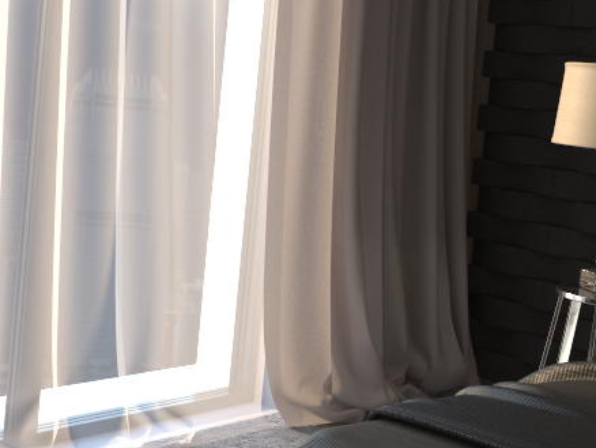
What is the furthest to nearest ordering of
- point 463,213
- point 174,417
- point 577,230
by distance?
point 463,213, point 577,230, point 174,417

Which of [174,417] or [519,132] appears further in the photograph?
[519,132]

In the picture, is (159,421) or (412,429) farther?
(159,421)

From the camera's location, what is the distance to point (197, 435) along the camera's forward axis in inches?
150

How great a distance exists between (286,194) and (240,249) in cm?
23

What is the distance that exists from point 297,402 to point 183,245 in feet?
2.32

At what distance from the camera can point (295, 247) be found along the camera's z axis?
393 centimetres

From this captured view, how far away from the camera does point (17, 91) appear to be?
10.4ft

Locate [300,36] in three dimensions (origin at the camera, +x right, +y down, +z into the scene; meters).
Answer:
(0.01, -0.59, 3.81)

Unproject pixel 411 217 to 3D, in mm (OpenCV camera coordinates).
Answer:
(400, -23, 4251)

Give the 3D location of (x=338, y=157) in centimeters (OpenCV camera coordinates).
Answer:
(13, -22, 397)

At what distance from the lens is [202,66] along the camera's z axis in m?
3.55

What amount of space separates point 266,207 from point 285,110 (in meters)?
0.31

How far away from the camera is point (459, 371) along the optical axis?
426 centimetres

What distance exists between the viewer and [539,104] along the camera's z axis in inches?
164

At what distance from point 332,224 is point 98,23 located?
1107mm

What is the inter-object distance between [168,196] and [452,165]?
124cm

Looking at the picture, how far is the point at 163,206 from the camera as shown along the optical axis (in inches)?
139

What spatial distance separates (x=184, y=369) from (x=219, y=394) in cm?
18

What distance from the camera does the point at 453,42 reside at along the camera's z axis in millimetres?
4332

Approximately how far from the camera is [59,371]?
3441 millimetres

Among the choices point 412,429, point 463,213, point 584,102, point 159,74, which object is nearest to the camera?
point 412,429
